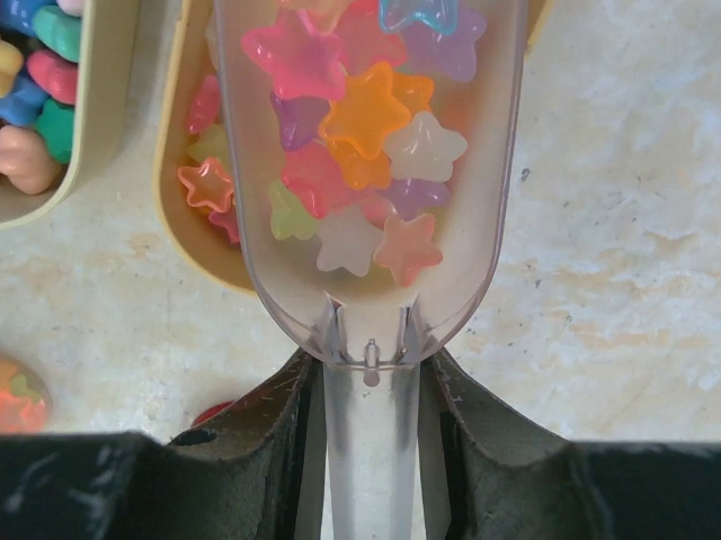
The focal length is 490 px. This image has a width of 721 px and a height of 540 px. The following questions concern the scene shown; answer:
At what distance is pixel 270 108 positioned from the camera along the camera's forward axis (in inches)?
4.18

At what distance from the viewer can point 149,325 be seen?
23.6 centimetres

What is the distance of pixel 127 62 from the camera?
175 millimetres

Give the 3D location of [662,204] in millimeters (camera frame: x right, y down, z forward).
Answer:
(142, -31, 219)

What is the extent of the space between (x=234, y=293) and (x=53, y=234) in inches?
3.09

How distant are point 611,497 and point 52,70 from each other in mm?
193

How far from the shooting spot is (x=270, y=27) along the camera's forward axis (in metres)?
0.100

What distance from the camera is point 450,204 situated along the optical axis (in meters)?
0.114

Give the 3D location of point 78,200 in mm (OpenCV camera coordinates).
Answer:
(-116, -29, 208)

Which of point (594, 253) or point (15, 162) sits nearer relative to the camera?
point (15, 162)

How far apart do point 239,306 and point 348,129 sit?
0.476 ft

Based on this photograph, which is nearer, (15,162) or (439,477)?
(439,477)

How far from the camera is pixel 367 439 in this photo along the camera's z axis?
11.7 centimetres

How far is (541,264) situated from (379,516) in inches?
6.02

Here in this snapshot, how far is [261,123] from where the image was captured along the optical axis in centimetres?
10.7

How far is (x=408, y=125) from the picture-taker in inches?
4.24
